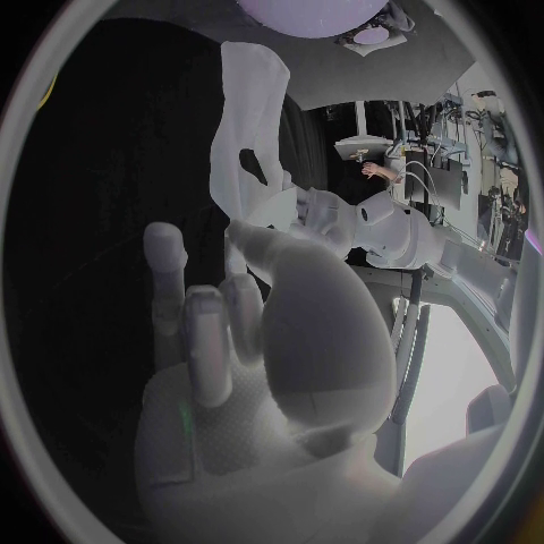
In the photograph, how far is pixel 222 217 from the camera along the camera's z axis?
2.247 ft

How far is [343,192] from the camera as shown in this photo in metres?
2.315

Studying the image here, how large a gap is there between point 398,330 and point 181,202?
2.920 feet

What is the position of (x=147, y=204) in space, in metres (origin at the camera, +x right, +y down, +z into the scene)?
(-0.385, -0.172, 0.384)

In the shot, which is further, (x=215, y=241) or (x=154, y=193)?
(x=215, y=241)

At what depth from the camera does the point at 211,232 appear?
64.0 cm

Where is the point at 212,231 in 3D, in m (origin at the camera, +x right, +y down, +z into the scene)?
(-0.246, -0.142, 0.645)

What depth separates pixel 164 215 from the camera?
17.60 inches

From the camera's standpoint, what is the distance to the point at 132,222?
13.73 inches

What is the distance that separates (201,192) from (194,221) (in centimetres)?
10.2

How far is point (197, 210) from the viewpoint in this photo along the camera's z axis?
562mm

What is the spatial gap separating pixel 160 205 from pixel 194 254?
208 millimetres

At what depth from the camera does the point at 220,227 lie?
680mm

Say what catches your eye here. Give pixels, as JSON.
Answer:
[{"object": "mask", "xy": [249, 126]}]

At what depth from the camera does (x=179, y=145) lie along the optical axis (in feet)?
1.403

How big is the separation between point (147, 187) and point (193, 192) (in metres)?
0.182
